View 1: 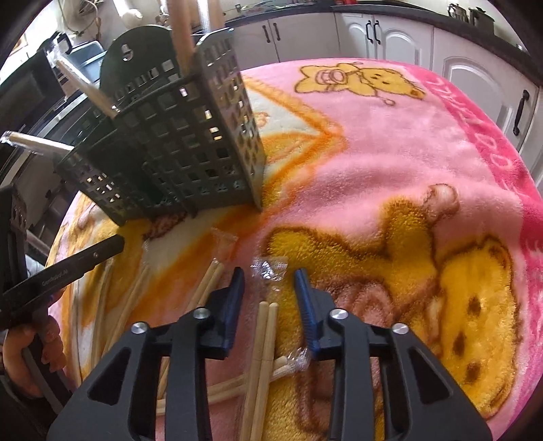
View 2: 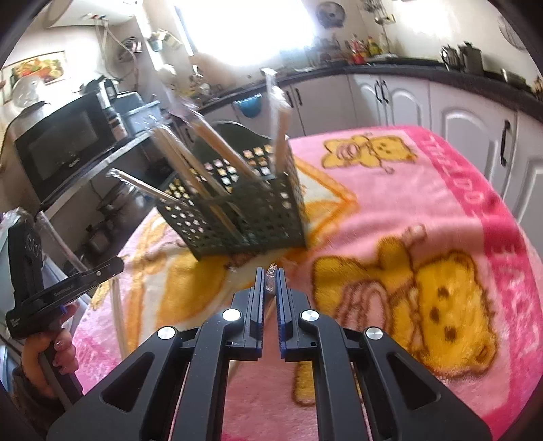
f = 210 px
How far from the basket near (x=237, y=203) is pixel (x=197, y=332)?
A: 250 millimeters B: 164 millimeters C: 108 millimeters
B: 164 millimeters
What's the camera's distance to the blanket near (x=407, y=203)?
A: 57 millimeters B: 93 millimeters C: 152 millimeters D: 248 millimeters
D: 248 millimeters
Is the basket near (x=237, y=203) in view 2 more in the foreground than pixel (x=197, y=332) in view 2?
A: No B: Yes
A: No
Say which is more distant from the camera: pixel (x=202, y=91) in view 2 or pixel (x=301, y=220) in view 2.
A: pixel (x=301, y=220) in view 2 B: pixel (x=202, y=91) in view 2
B: pixel (x=202, y=91) in view 2
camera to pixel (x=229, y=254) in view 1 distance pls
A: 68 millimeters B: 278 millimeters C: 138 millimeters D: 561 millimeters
C: 138 millimeters
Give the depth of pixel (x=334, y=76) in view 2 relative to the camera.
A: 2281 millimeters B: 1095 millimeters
B: 1095 millimeters
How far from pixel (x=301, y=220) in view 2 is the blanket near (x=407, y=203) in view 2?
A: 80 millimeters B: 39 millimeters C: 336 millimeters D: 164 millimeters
D: 164 millimeters
